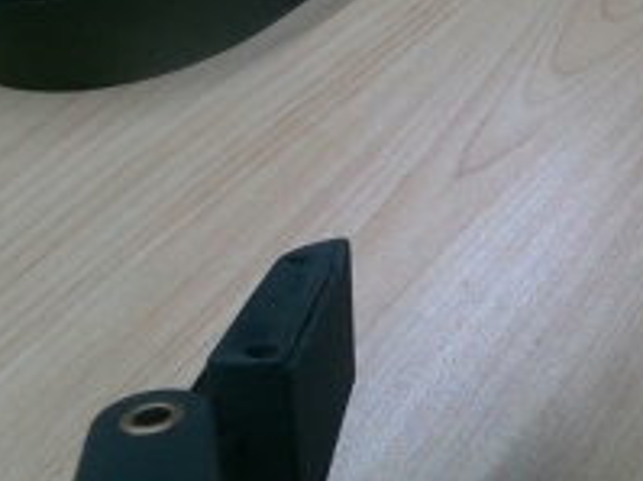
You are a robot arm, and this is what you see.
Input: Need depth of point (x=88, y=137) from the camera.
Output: 21.9 centimetres
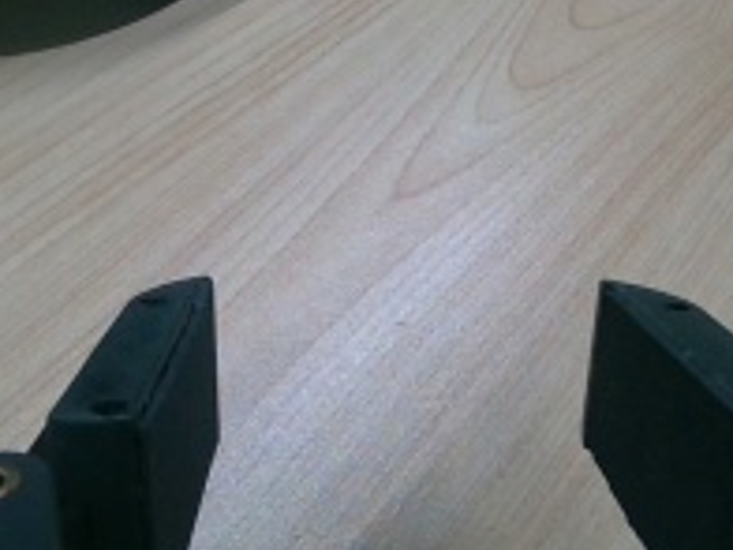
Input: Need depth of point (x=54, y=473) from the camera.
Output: 6.9 centimetres
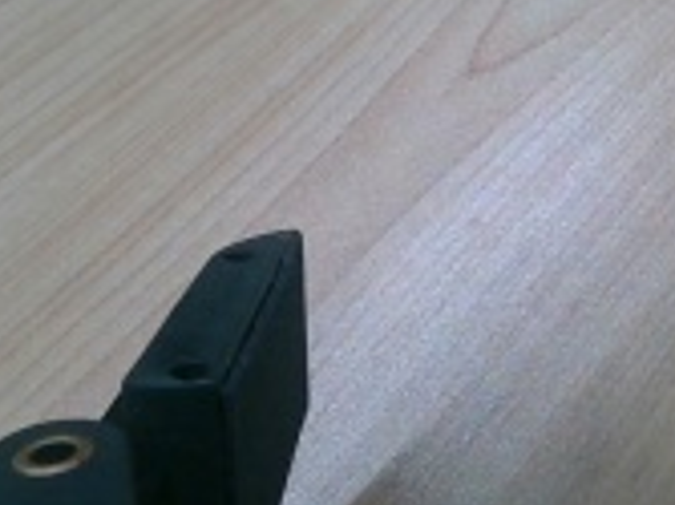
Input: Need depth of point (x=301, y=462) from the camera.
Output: 12.2 centimetres
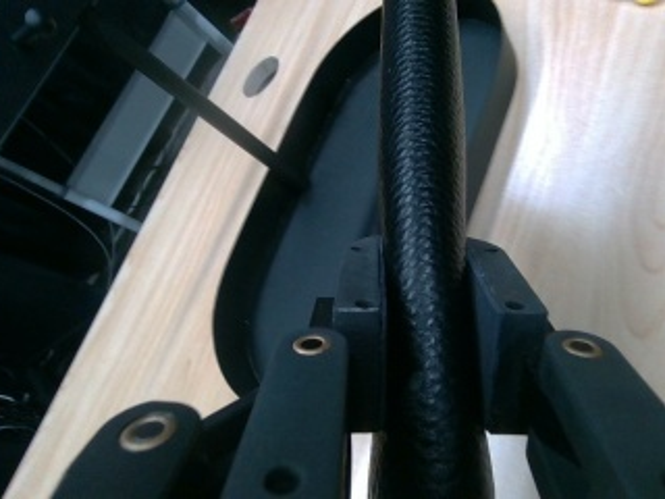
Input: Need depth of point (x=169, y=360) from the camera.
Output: 36.7 centimetres
